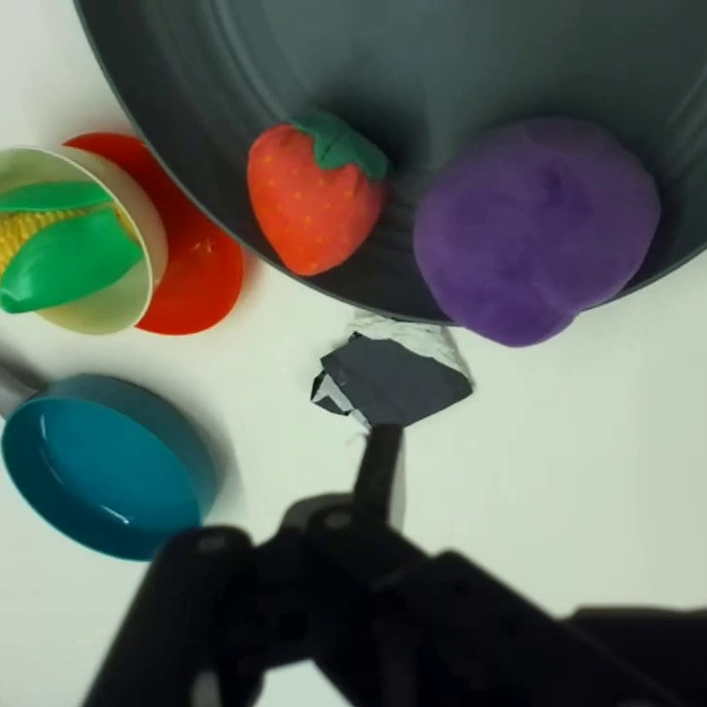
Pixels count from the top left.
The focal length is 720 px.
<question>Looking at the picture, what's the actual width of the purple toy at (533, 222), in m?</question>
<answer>0.079 m</answer>
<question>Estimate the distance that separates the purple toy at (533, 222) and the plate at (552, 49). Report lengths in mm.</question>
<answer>73 mm</answer>
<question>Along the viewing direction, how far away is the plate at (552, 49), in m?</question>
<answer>0.252 m</answer>
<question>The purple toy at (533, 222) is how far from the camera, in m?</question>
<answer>0.221 m</answer>
